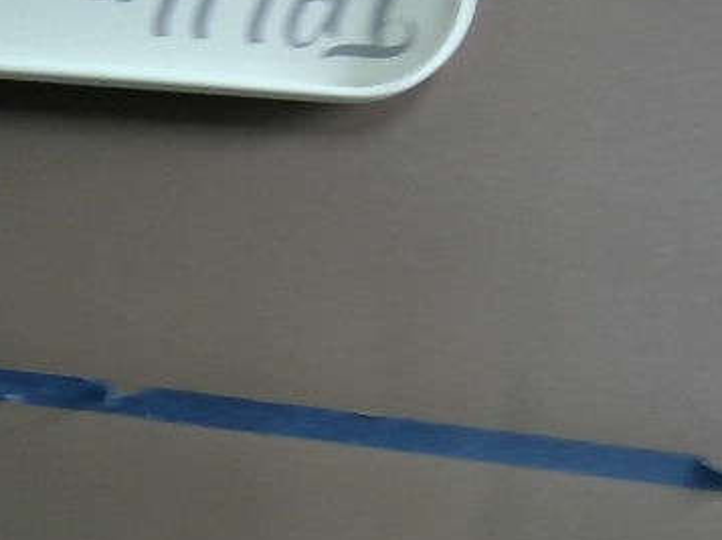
**Tell me the distance from the viewpoint to the spot at (700,302). (in metres) Answer in JSON.**
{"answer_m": 0.288}

**What's the z-distance of the spot at (646,530) from the camera, in metres? Answer in JSON.**
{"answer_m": 0.277}

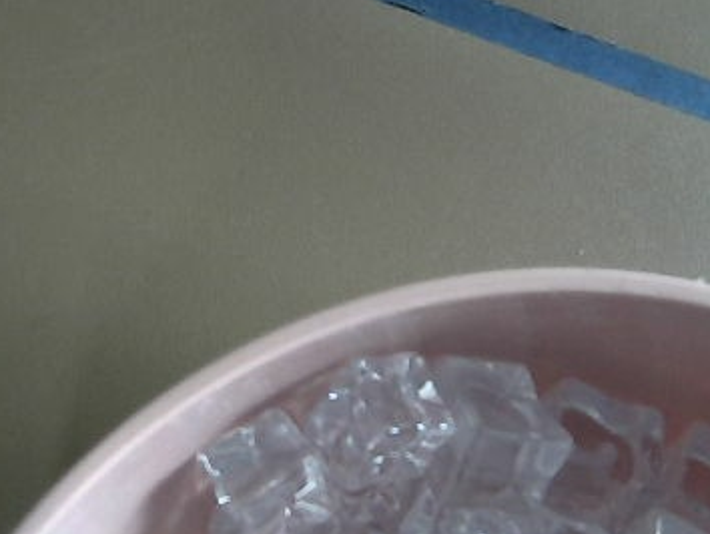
**Tell me the distance from the viewpoint to the spot at (706,320). (in metres) Answer in JSON.**
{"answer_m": 0.143}

**What's the z-distance of the spot at (440,59) from the camera, in metres? Answer in JSON.**
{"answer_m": 0.237}

